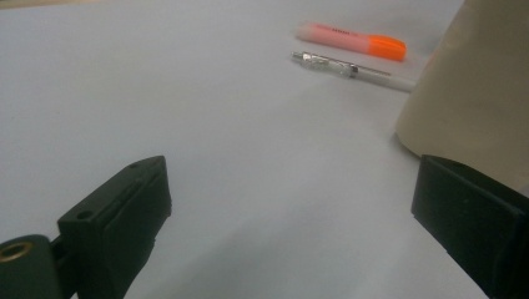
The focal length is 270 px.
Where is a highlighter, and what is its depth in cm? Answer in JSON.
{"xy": [379, 46], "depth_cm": 28.6}
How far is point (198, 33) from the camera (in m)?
0.288
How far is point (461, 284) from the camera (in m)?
0.133
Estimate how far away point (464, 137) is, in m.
0.155
